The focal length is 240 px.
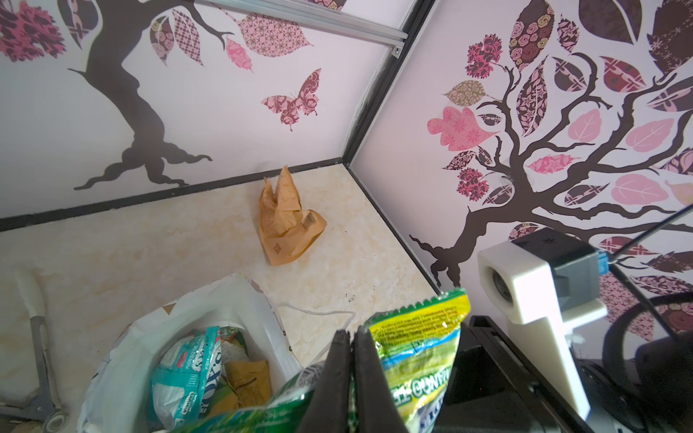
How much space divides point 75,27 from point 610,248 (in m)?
0.977

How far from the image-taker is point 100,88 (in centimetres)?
40.8

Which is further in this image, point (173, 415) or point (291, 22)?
point (291, 22)

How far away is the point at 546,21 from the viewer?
481 millimetres

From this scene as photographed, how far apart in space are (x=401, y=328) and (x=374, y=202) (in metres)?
0.849

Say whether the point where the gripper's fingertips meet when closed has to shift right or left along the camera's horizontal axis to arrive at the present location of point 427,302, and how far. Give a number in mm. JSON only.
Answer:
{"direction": "right", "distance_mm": 31}

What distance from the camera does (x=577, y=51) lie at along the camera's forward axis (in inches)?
18.04

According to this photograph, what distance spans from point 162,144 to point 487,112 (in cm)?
76.0

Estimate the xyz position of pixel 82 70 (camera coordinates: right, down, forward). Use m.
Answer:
(-0.422, -0.199, 0.379)

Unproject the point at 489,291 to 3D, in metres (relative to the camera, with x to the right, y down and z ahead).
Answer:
(0.086, 0.049, 0.149)

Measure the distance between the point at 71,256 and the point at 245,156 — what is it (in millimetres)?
397

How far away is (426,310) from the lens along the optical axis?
92 millimetres

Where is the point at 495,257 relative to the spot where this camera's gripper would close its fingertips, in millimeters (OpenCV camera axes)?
(82, -24, 41)

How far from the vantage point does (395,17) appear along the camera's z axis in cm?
63.1

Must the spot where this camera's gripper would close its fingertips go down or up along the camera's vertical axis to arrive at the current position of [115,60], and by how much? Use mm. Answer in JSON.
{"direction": "up", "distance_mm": 272}

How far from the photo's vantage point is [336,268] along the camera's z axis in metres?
0.649

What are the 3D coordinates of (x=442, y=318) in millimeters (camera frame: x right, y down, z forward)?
(35, 40, 91)

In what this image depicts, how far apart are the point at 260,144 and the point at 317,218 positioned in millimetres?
278

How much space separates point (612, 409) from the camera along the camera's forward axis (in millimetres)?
143

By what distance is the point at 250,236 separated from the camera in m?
0.603

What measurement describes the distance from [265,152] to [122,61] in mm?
363

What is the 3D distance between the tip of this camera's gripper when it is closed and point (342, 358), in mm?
19

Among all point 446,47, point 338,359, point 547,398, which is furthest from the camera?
point 446,47

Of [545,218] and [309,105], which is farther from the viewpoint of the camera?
[309,105]

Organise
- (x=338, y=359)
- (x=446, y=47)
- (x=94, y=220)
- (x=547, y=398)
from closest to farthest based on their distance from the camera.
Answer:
(x=338, y=359), (x=547, y=398), (x=94, y=220), (x=446, y=47)

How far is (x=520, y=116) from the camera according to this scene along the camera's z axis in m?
0.545

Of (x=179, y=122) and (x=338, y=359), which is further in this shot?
(x=179, y=122)
